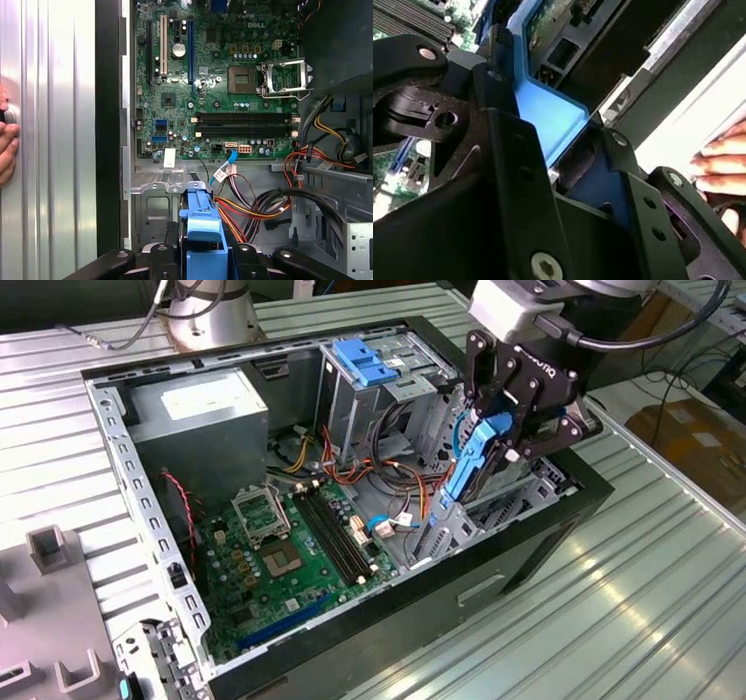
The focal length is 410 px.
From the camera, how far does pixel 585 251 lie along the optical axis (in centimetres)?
8.5

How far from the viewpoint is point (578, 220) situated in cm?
9.2

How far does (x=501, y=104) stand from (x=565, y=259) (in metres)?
0.05

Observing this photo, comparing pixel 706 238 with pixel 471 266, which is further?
pixel 706 238

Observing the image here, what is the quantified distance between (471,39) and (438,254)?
0.954 feet

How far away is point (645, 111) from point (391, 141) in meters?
0.13

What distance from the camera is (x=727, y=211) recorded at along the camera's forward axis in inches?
17.12

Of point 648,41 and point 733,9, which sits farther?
point 733,9

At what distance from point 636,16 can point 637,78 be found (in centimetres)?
7.6

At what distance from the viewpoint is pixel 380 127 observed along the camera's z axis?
100 millimetres

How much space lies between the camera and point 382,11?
0.31 m

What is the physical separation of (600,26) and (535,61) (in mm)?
26

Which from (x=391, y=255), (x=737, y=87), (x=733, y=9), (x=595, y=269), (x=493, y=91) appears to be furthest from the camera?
(x=737, y=87)

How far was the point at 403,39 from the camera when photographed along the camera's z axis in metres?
0.10

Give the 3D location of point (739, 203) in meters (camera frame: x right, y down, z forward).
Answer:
(0.171, 0.060, 0.427)

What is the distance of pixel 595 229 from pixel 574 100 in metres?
0.05

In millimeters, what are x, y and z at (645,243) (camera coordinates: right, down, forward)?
(17, 21, 88)

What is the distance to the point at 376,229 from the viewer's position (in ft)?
0.21

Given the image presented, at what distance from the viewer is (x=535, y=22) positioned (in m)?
0.15

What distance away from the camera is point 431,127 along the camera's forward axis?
0.11 metres

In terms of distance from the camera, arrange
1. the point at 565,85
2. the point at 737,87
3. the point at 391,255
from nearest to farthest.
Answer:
the point at 391,255, the point at 565,85, the point at 737,87

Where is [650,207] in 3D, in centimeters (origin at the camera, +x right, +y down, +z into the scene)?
(2.1, 1.5, 10.1)

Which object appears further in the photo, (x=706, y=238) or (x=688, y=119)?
(x=688, y=119)
